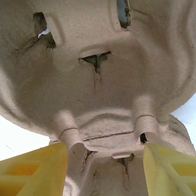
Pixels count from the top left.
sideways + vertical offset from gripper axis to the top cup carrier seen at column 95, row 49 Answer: Needs 0.007 m left and 0.042 m up to point at the top cup carrier seen at column 95, row 49.
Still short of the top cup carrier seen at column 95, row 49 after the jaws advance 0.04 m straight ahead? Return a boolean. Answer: True
